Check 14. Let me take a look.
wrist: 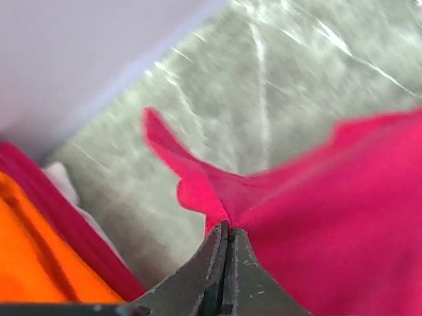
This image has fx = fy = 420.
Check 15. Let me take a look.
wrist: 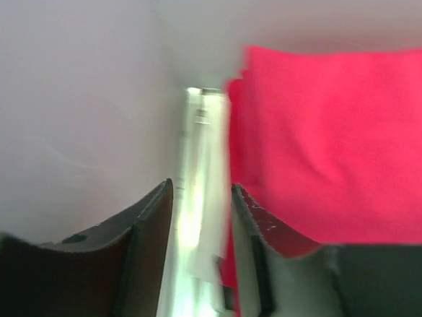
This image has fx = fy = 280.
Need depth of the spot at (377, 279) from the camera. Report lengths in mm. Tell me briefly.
It's 31 mm away.
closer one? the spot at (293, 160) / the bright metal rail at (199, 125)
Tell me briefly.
Closer: the spot at (293, 160)
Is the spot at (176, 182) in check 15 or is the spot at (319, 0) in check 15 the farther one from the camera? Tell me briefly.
The spot at (176, 182) in check 15 is farther.
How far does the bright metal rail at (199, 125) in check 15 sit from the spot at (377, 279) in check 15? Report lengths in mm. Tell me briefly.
Roughly 316 mm.
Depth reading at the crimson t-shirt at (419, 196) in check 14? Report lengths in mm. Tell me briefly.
Close to 208 mm.
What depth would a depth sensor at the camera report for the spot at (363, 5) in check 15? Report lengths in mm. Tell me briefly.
211 mm, roughly.
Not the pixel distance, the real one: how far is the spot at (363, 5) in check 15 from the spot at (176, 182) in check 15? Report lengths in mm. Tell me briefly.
Best guess: 238 mm.
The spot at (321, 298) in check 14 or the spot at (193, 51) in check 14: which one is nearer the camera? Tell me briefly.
The closer one is the spot at (321, 298) in check 14.
